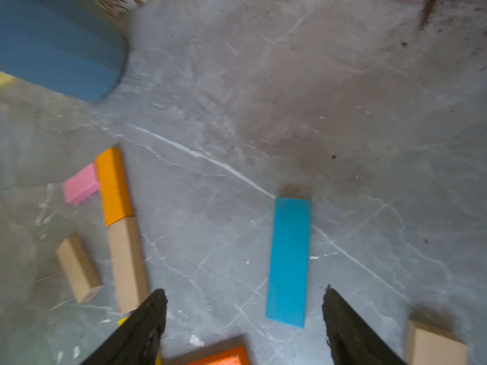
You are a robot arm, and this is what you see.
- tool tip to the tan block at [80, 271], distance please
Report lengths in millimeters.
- 251 mm.
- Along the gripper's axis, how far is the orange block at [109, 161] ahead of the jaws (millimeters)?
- 176 mm.
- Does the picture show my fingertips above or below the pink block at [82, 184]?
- Below.
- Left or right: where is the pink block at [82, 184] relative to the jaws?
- Left.
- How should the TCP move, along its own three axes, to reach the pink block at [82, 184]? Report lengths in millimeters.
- Left 210 mm, down 33 mm and forward 177 mm.
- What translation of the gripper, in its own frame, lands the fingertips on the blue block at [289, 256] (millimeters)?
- Right 38 mm, down 33 mm and forward 60 mm.
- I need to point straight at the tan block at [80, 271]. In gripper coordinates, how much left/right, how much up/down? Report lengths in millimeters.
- Left 195 mm and down 111 mm.
